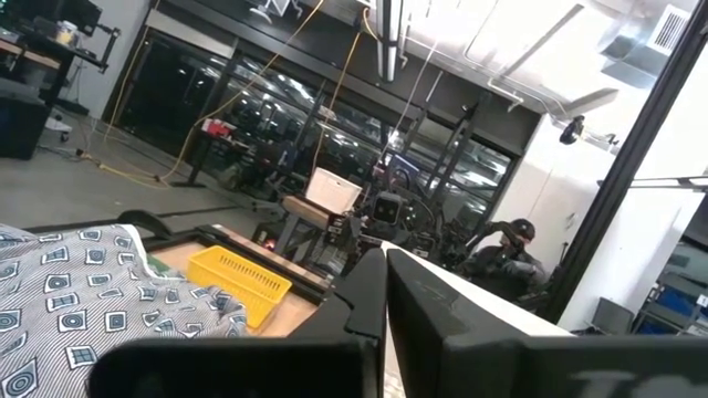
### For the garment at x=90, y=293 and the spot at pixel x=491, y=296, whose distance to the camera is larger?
the spot at pixel x=491, y=296

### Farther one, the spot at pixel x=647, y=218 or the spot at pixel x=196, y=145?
the spot at pixel x=196, y=145

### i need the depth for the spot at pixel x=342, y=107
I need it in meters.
around 4.78 metres

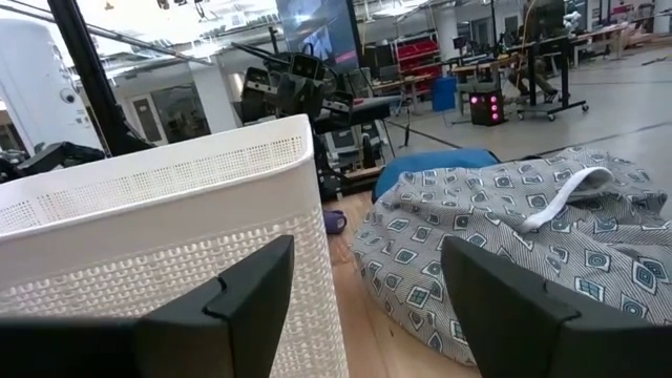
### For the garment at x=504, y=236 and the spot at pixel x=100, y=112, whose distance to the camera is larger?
the spot at pixel x=100, y=112

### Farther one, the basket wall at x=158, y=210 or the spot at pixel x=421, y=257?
the spot at pixel x=421, y=257

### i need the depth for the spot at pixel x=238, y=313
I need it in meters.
around 0.06 metres

